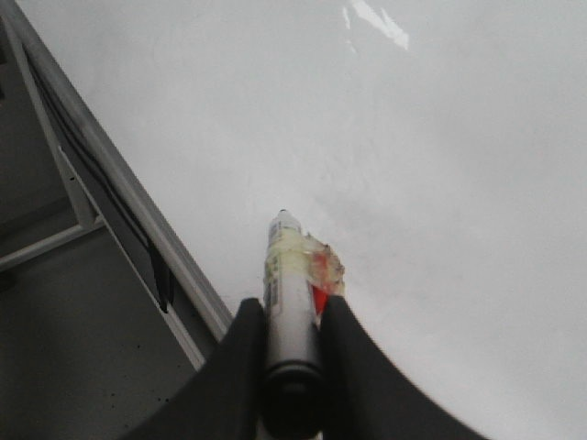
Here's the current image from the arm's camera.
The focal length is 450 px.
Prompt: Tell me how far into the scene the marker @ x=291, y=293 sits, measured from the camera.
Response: about 121 millimeters

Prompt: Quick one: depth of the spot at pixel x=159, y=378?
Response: about 1110 millimeters

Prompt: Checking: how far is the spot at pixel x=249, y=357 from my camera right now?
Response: about 84 millimeters

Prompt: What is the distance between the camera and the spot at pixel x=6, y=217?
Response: about 1106 millimeters

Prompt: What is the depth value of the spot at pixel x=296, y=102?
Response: about 268 millimeters

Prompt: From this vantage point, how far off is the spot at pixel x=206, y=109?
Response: about 309 millimeters

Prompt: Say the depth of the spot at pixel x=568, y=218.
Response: about 191 millimeters

